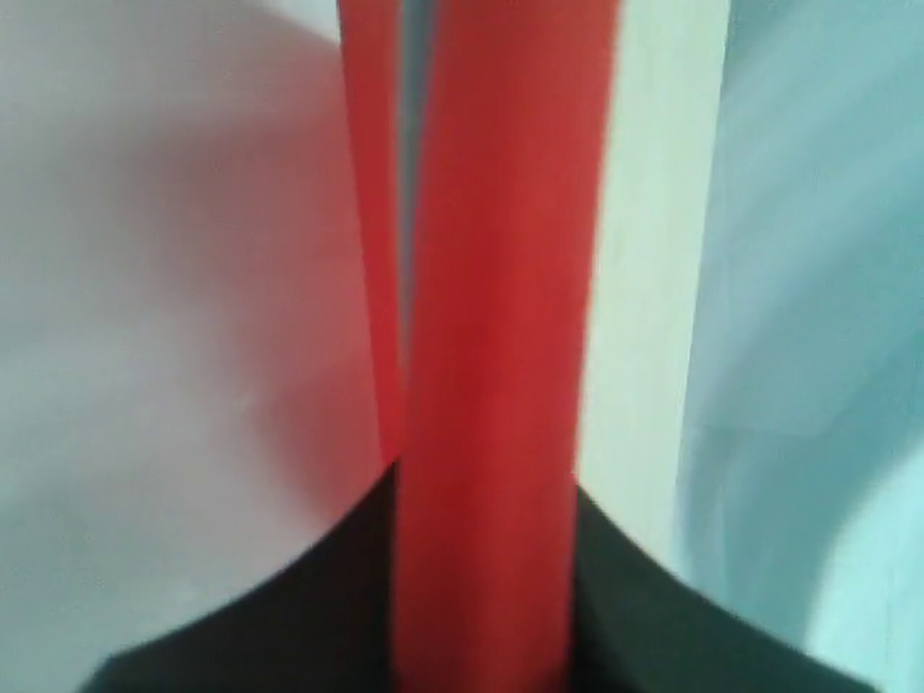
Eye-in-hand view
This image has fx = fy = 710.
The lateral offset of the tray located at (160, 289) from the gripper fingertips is 5.5 centimetres left.
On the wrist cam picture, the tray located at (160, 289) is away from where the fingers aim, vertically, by 3.3 centimetres up.
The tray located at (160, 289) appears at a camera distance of 12.8 centimetres.
